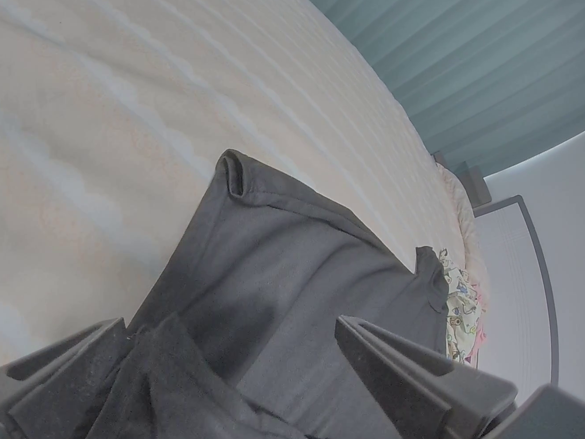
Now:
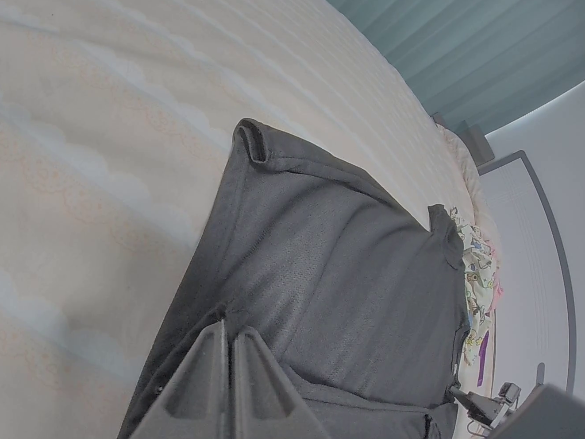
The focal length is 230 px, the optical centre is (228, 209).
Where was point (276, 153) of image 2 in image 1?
[256, 187]
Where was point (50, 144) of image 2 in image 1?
[35, 157]
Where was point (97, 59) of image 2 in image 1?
[93, 75]
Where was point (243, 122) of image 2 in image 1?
[227, 152]
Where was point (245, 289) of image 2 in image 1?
[204, 322]
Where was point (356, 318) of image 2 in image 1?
[320, 359]
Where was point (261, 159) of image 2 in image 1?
[239, 193]
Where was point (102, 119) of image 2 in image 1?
[88, 137]
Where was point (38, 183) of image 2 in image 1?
[18, 194]
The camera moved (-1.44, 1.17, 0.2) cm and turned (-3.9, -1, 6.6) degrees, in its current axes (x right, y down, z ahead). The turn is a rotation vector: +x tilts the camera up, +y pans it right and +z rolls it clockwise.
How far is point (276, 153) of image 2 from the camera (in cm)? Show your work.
Same point in image 1: (256, 187)
Lens distortion: small
Corrected for the turn = (256, 187) rotated by (3.9, 1, -6.6) degrees = (257, 168)
Disparity in x = 257 - 276 = -19 px
Pixels from centre = 257 - 228 = 29 px
Depth = (focal length · move right - pixels from centre · move ahead) / disparity = (230 · (-1.44) - 29 · 0.2) / (-19) = (-331.2 - 5.8) / (-19) = -337 / (-19) = 17.7 cm
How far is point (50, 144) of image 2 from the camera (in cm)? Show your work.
Same point in image 1: (35, 157)
Lens distortion: too large to triangulate
Depth by eye ≈ 10.6 cm
